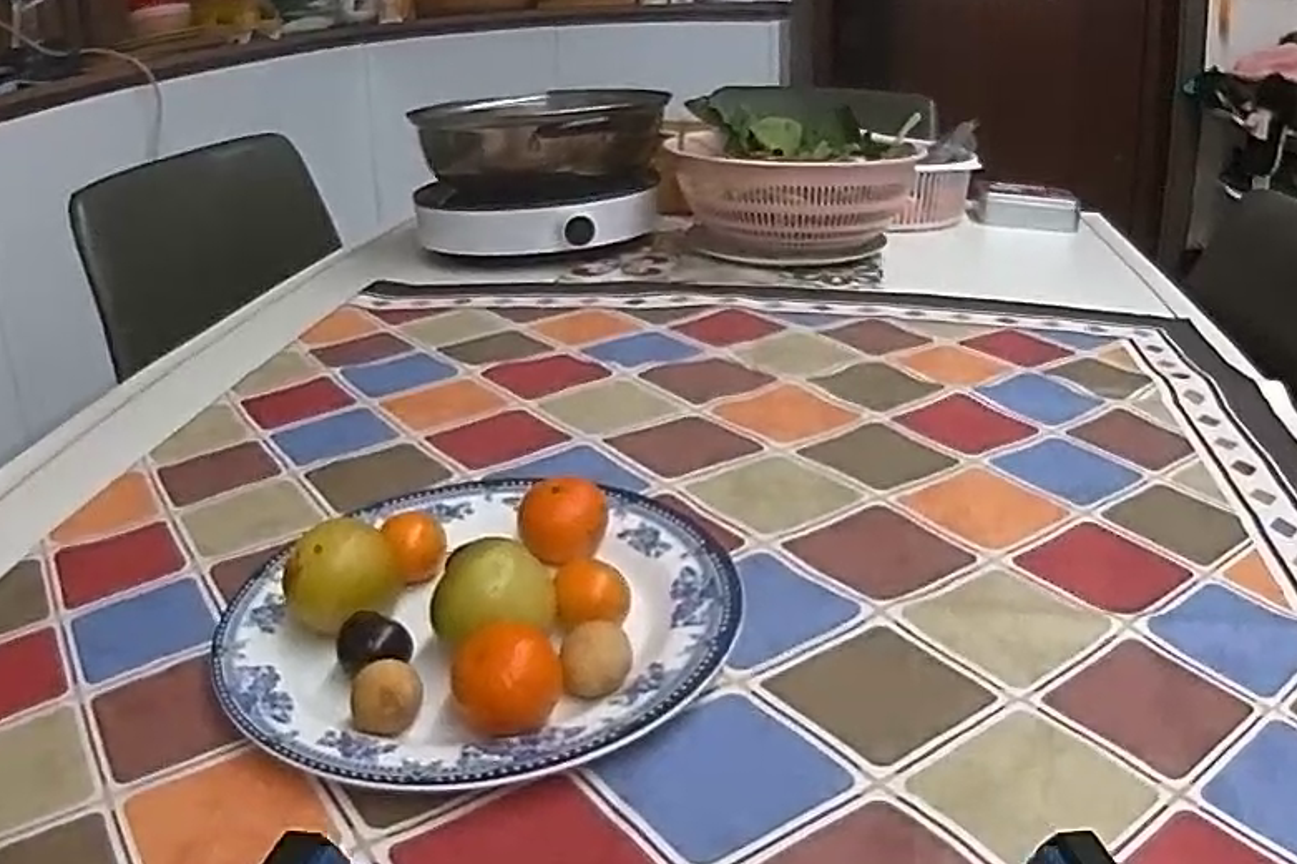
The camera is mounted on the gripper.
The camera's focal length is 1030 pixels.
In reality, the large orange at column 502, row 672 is 4cm wide.
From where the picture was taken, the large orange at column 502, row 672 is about 34cm away.
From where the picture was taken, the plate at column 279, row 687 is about 37cm away.
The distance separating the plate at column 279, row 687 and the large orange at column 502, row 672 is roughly 10cm.
